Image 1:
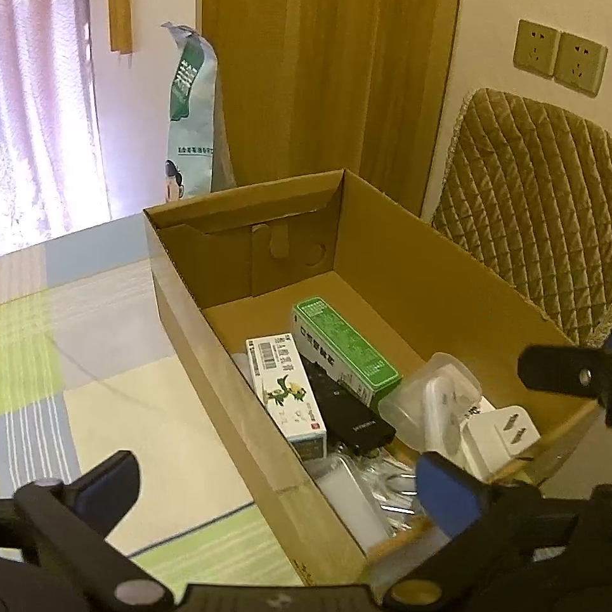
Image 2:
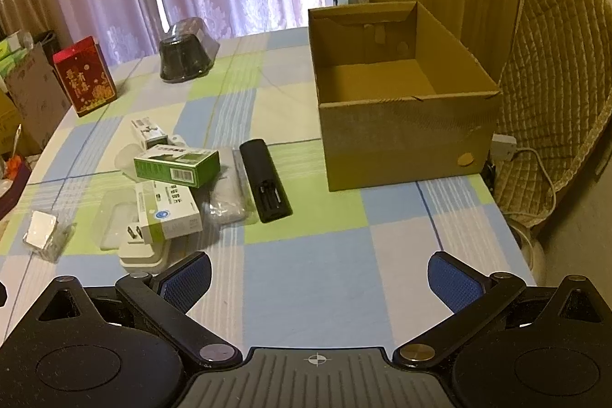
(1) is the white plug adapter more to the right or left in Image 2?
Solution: left
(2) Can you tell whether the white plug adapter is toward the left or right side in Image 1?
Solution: right
